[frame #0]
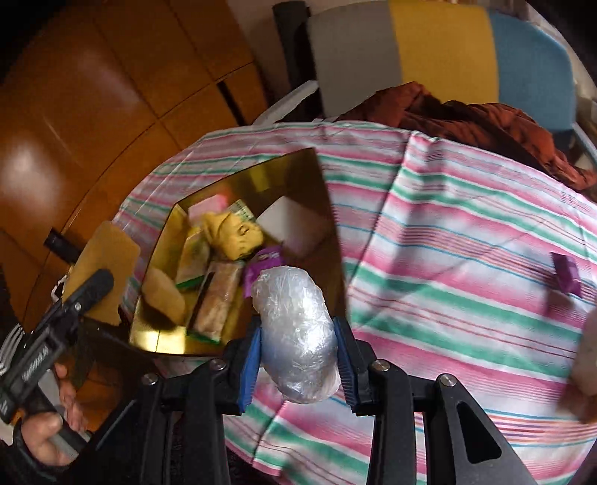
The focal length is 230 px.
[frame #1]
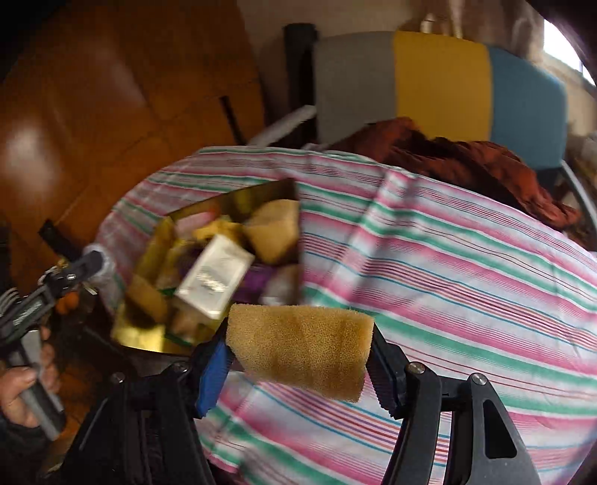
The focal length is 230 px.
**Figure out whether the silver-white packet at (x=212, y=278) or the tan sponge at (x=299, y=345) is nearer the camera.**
the tan sponge

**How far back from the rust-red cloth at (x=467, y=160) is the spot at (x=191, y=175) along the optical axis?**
approx. 9.8 in

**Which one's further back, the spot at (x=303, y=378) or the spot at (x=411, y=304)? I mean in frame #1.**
the spot at (x=411, y=304)

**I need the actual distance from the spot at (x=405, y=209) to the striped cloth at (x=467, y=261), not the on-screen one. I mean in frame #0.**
approx. 4.2 in

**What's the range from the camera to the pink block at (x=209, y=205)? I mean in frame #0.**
approx. 14.2 in

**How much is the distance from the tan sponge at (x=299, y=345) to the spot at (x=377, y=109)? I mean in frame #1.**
approx. 38.6 in

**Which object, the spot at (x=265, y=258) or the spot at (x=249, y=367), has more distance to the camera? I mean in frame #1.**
the spot at (x=265, y=258)

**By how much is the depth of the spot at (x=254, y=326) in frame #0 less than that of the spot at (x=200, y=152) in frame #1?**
24.9 in

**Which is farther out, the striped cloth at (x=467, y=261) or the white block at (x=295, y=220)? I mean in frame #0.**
the white block

